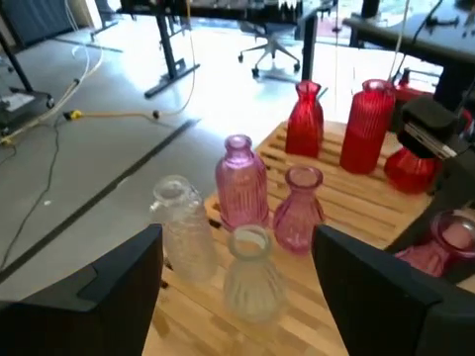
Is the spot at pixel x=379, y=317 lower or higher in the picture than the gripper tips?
lower
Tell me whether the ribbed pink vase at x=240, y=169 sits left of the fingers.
nope
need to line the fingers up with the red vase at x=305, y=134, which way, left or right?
right
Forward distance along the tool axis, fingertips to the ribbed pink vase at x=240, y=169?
245 mm
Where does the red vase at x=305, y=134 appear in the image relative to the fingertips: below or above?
above
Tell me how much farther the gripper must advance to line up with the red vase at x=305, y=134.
393 mm
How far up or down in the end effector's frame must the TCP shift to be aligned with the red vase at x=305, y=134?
46 mm down
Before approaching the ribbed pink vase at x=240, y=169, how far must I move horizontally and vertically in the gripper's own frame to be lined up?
26 mm right, 55 mm down
